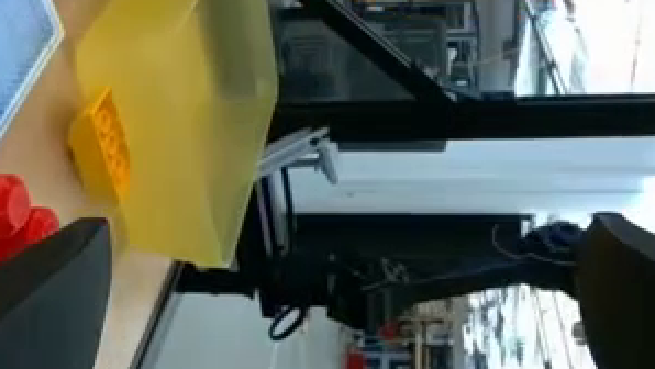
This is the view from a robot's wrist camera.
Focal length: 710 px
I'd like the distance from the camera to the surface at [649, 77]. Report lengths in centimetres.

420.1 centimetres

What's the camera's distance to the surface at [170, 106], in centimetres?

41.5 centimetres

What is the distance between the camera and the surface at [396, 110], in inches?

28.8 inches

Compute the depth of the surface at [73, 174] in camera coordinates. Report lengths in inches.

16.2 inches

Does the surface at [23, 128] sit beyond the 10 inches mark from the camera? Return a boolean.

True

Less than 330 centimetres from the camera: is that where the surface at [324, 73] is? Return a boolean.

True

